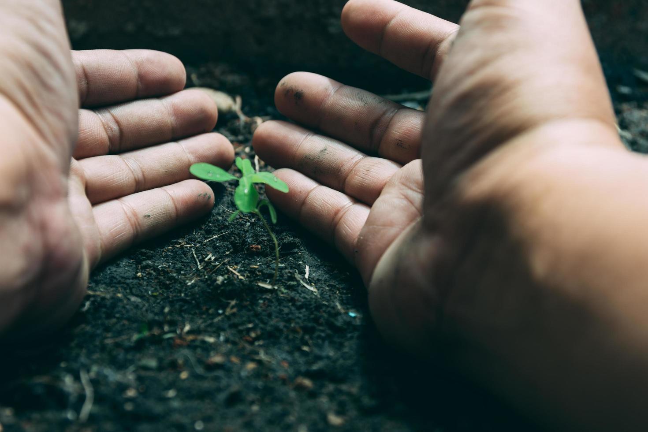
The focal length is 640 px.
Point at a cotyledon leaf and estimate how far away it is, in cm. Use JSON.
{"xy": [210, 172], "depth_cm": 26.1}
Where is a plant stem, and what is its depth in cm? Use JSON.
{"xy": [275, 245], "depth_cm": 27.5}
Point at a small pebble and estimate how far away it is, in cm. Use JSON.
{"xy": [220, 100], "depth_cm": 35.6}
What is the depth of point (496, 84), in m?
0.212
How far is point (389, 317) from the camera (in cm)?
23.9
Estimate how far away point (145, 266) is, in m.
0.275
